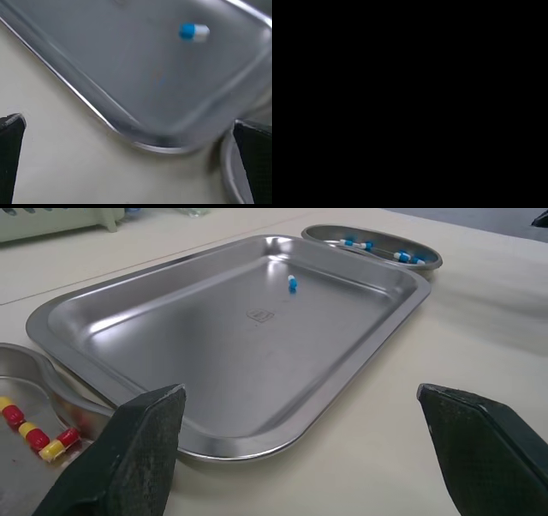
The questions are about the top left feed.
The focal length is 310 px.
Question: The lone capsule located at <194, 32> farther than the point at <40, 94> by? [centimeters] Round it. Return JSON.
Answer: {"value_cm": 4}

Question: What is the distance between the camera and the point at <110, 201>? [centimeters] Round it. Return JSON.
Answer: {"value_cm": 18}

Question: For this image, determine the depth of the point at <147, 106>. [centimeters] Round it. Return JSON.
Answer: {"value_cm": 22}

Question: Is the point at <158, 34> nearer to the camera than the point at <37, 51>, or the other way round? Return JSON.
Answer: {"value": "point at <37, 51>"}

